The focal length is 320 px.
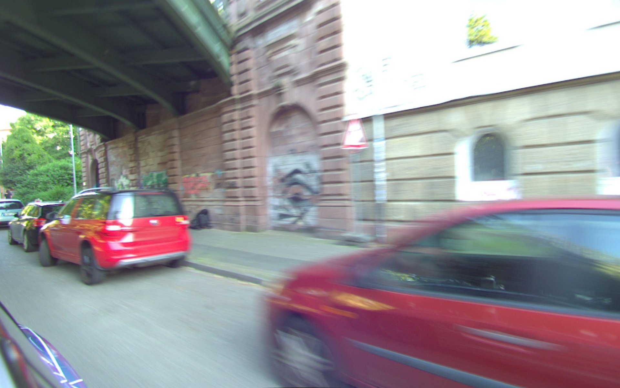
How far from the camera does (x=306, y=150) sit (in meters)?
9.38

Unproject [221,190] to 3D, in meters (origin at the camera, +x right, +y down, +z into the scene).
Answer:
(-3.01, -0.08, 11.53)

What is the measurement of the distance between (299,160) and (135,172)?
10.6 m

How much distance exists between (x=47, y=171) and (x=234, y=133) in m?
29.4

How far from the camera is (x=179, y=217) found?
6.23 metres

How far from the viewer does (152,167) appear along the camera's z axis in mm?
15090

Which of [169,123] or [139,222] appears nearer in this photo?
[139,222]

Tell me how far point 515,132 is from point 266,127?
6658 mm

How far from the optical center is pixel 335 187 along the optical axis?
26.6 feet

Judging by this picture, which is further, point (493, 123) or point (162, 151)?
point (162, 151)

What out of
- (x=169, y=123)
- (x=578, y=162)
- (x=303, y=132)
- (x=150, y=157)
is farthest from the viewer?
(x=150, y=157)

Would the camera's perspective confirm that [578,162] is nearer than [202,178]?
Yes

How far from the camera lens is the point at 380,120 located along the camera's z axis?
24.3 ft

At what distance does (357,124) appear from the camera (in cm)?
714

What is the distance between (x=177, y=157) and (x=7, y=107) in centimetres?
751

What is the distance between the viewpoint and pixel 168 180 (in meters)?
13.8

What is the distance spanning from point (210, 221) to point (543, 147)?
997 cm

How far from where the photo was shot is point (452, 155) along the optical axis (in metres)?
6.52

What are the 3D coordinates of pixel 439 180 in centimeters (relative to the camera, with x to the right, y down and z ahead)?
(279, -26, 669)

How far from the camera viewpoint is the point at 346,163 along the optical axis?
7918 millimetres

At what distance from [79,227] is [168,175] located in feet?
26.9

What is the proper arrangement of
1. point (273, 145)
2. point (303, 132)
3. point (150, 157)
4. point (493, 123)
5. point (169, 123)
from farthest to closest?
point (150, 157)
point (169, 123)
point (273, 145)
point (303, 132)
point (493, 123)

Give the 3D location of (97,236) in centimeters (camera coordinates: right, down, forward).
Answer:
(-345, 70, 534)
